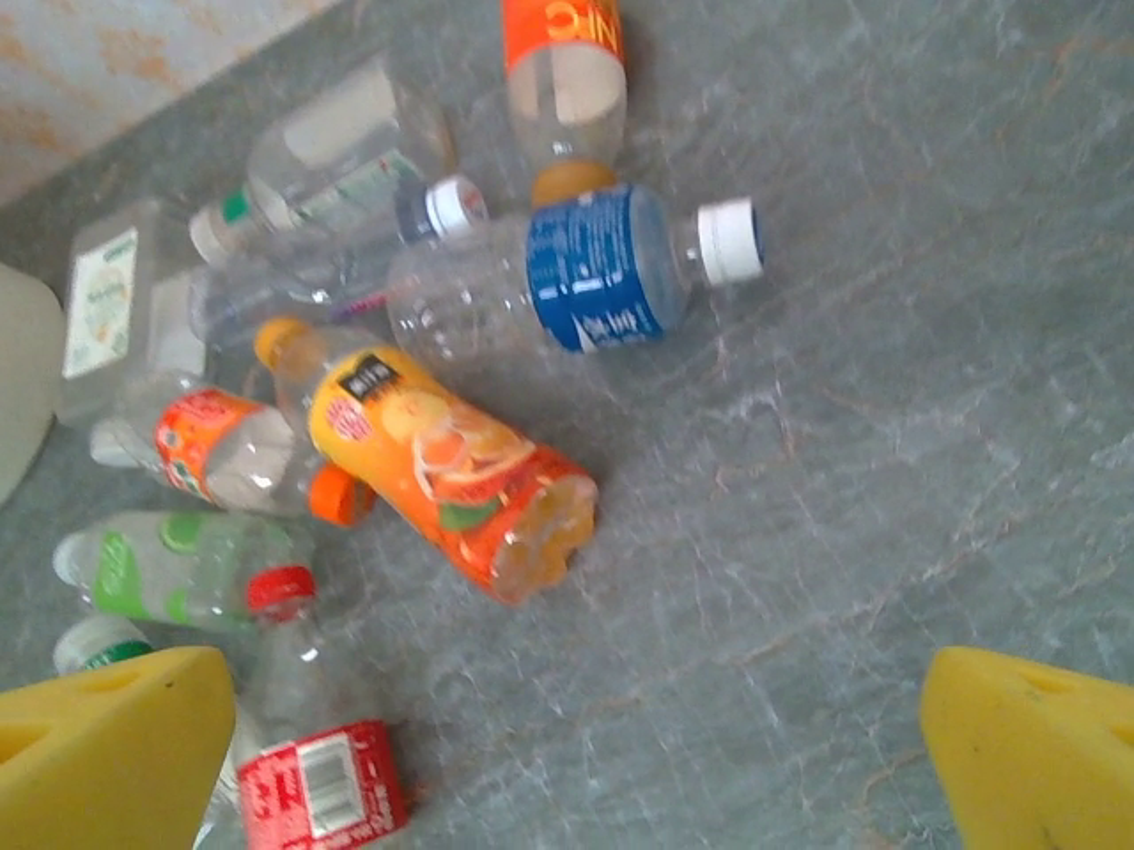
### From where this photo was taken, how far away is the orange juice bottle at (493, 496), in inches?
10.3 inches, roughly.

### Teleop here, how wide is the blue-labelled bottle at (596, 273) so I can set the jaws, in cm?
I'd put it at 6.0 centimetres.

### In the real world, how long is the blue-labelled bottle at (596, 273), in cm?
It's about 16.0 centimetres long.

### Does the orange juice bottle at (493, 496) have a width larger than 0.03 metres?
Yes.

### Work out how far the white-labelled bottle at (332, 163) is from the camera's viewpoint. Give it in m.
That's 0.372 metres.

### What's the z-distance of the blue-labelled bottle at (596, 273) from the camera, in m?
0.266 metres or so.

